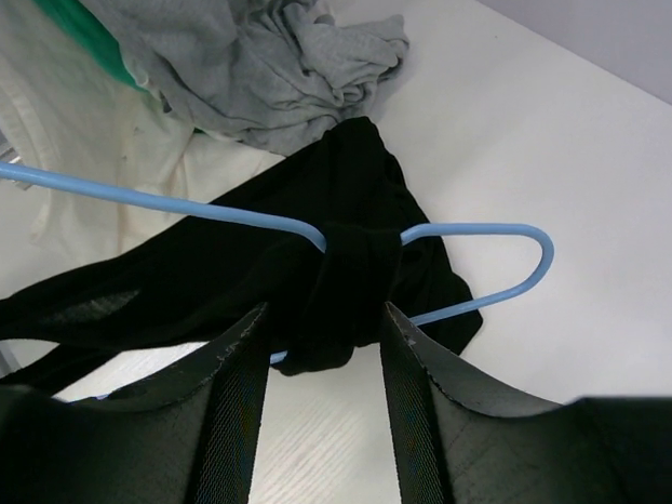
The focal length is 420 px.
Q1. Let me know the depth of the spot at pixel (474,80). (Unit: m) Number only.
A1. 0.516

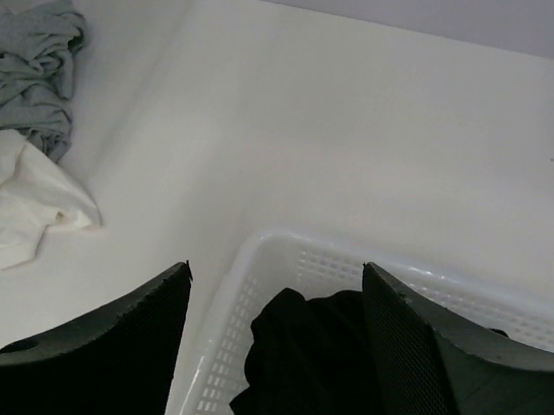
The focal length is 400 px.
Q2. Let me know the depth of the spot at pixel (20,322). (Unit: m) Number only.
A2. 0.443

